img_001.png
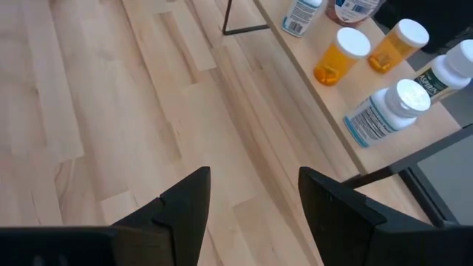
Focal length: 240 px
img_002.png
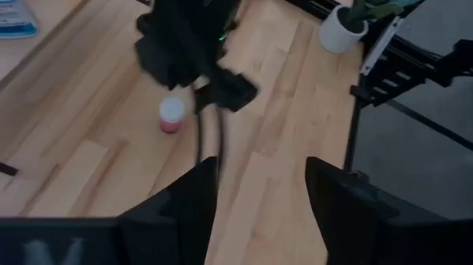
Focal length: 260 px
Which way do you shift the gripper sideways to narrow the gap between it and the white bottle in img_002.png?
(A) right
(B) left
(B)
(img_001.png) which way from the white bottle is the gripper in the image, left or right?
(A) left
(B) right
(A)
